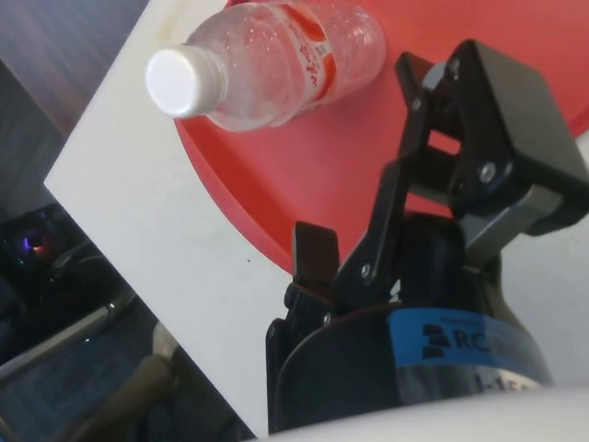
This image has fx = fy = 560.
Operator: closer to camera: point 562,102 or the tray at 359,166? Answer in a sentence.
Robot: Point 562,102 is closest.
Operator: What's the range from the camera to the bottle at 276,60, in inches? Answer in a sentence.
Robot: It's roughly 11.4 inches from the lens.
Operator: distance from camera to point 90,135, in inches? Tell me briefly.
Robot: Somewhere near 24.2 inches.
